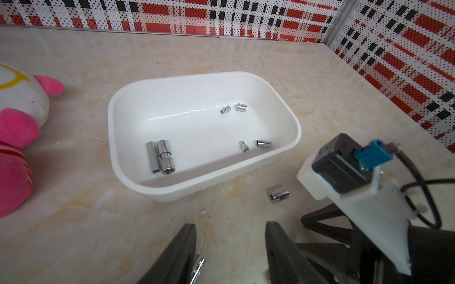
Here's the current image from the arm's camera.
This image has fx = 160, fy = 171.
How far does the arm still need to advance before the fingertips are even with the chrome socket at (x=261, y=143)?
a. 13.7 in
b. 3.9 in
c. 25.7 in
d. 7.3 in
d
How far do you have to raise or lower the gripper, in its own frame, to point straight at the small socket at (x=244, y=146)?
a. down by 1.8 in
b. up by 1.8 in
a
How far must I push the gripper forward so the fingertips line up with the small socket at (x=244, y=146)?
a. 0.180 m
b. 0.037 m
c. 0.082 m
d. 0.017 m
a
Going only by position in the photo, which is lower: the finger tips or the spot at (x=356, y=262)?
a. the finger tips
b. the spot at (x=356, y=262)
b
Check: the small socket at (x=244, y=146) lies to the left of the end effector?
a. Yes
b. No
b
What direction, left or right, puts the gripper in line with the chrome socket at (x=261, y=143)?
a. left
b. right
b
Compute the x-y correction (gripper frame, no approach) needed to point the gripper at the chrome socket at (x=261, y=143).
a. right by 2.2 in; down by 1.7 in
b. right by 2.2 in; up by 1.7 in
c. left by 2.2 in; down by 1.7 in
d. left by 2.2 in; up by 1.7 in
a
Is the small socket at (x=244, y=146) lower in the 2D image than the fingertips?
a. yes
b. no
b
